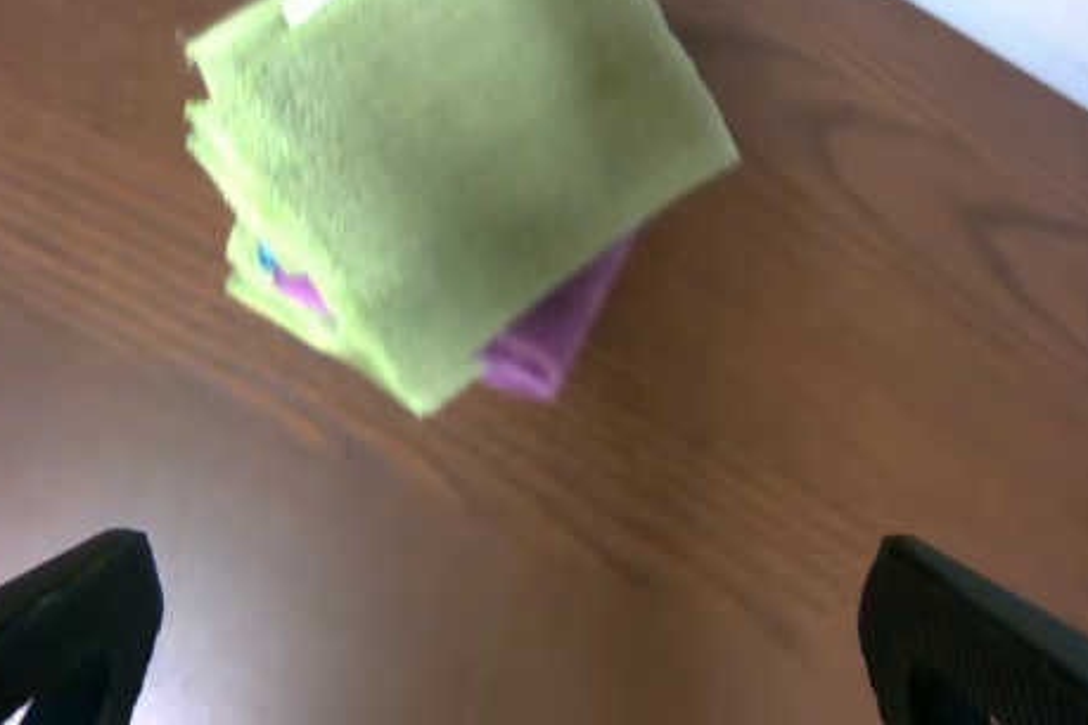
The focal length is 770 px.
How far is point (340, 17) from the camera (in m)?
0.216
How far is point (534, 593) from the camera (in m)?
0.347
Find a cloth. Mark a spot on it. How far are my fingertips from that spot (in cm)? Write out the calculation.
Where the fingertips would meet: pixel (495, 573), depth ≈ 9.5 cm
Cloth: pixel (453, 129), depth ≈ 23.2 cm
Ahead = object depth - fingertip depth = 23.2 - 9.5 = 13.7 cm
Right of the fingertips ≈ -1.4 cm
Down from the fingertips ≈ -8.5 cm
Total distance = √(ahead² + right² + down²) = √(13.7² + (-1.4)² + (-8.5)²) = 16.2 cm
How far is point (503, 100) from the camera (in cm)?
23.5
